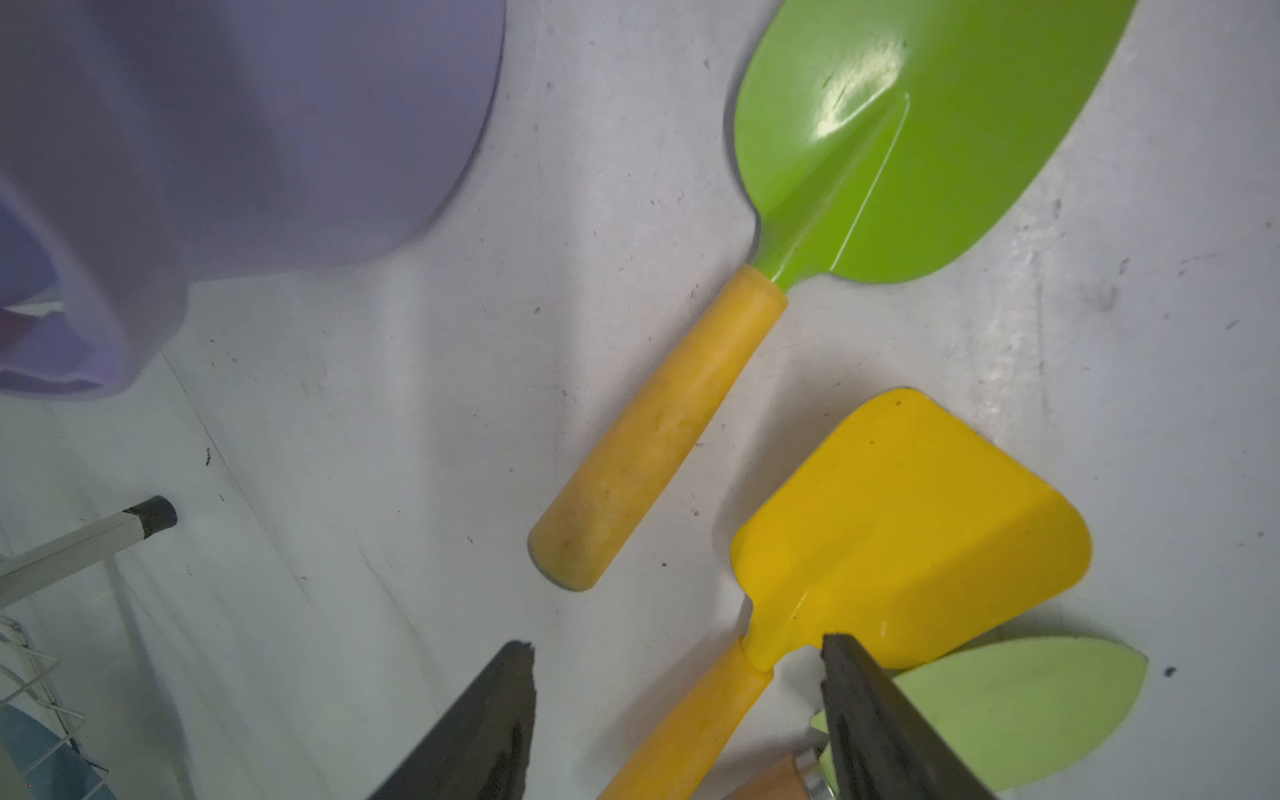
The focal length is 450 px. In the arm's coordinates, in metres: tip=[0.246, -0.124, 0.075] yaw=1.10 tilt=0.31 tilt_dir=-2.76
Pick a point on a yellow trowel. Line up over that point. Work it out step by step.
Yellow trowel: at (913, 537)
Where the gripper would land: (694, 508)
Offset right in the image ~ 0.066 m
Offset up in the image ~ 0.003 m
Image right, in the arm's axes = (cos(yaw), sin(yaw)) = (cos(1.10), sin(1.10)) = (0.454, 0.891)
Image up, in the arm's axes = (-sin(yaw), cos(yaw)) = (-0.891, 0.454)
Move = offset right * image right + offset up * image up = 0.066 * (0.454, 0.891) + 0.003 * (-0.891, 0.454) = (0.027, 0.060) m
New position = tip + move = (0.246, -0.124) + (0.027, 0.060) = (0.273, -0.064) m
Distance to move = sqrt(0.027**2 + 0.060**2) = 0.066 m
Lined up already (within 0.02 m)? 0.066 >= 0.02, so no
